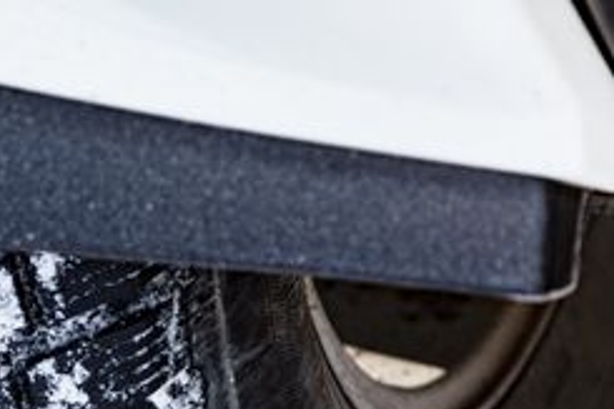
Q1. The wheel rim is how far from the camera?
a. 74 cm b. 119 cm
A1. b

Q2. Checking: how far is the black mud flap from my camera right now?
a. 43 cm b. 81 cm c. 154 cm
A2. b

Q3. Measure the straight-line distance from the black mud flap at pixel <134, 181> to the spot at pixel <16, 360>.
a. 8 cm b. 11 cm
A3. b

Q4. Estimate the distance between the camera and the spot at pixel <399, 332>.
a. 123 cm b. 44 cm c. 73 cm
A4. a

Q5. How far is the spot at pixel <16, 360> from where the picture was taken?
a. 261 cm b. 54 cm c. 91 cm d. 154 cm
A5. c

